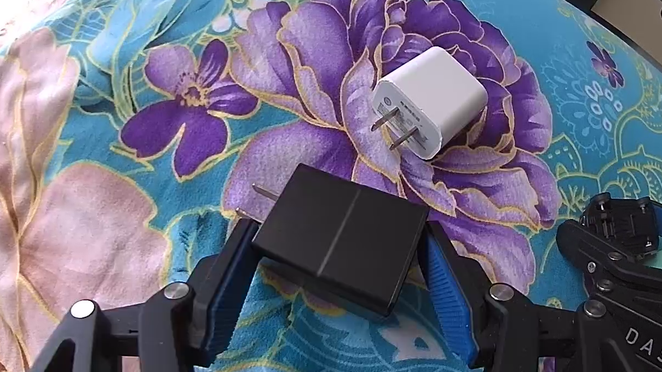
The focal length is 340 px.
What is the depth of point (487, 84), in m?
0.187
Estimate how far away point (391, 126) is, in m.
0.164
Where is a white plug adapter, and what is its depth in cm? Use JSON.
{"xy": [428, 102], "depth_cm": 14.4}
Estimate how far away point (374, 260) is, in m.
0.101
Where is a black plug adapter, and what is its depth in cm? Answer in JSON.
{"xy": [343, 242], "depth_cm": 10.5}
